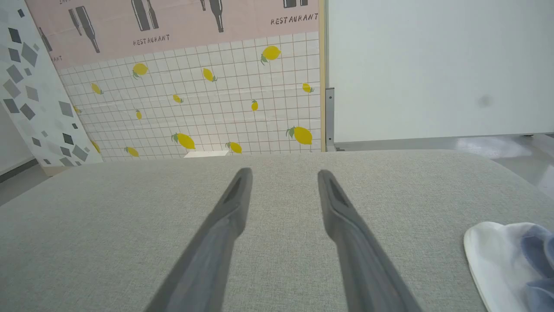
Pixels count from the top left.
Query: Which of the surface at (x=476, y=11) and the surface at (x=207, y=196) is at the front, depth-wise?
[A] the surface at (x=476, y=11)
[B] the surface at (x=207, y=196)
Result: B
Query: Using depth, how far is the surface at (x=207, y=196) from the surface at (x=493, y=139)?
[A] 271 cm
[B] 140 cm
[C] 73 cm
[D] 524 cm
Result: B
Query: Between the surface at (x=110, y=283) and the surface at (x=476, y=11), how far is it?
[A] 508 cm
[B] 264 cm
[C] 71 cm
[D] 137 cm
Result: D
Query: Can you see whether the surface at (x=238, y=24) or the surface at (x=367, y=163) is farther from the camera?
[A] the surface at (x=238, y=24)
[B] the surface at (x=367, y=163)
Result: A
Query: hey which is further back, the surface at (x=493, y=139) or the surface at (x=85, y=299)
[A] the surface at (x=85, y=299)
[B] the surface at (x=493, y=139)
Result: B
